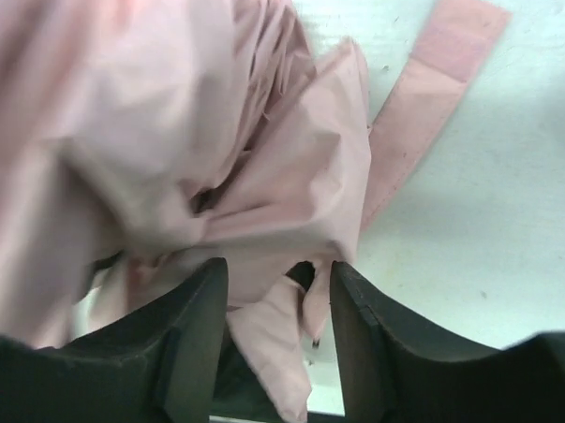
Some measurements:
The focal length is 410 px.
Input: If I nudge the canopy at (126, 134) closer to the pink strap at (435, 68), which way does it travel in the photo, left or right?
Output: right
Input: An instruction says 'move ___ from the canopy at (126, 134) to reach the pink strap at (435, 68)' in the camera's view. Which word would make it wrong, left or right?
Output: left
